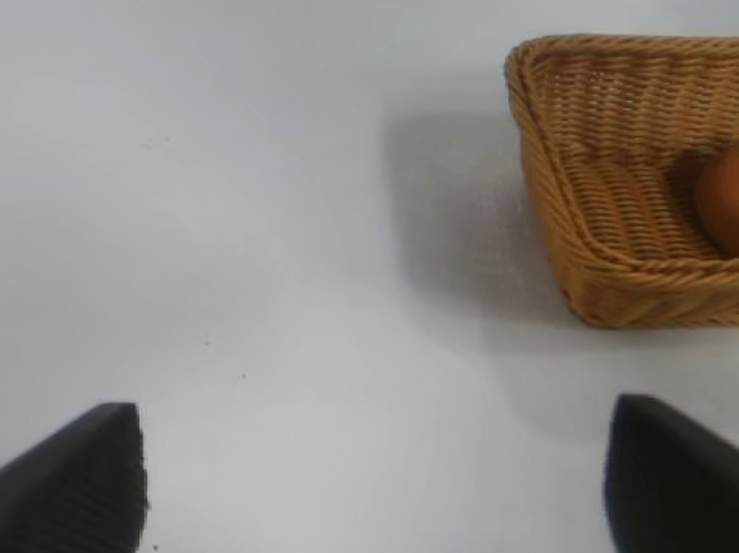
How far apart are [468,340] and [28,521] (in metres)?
0.367

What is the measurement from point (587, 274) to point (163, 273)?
235 millimetres

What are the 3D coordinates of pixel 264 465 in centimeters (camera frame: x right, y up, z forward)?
(-5.1, -9.1, 38.7)

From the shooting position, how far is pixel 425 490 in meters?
0.385

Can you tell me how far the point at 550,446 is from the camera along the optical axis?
1.326ft

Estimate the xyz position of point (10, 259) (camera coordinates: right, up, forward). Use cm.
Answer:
(-20.2, 1.0, 45.8)

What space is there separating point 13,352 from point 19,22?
0.990 ft

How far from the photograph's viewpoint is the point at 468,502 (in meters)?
0.382

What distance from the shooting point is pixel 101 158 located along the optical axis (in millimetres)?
517

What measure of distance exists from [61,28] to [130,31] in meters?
0.050

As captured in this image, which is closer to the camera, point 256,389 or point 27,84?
point 256,389

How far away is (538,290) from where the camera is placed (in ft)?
1.545

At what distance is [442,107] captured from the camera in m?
0.578

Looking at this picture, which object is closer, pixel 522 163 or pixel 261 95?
pixel 522 163

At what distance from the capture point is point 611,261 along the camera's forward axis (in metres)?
0.374

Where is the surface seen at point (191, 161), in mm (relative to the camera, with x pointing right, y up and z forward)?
(-115, 74, 522)

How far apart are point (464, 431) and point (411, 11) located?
38.6 cm

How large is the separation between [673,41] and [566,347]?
0.686 ft

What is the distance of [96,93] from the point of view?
559 millimetres

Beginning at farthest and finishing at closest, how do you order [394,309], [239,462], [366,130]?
1. [366,130]
2. [394,309]
3. [239,462]

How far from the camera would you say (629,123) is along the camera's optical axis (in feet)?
1.721

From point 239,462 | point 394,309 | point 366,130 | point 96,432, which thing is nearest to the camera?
point 96,432

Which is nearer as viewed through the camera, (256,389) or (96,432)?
(96,432)
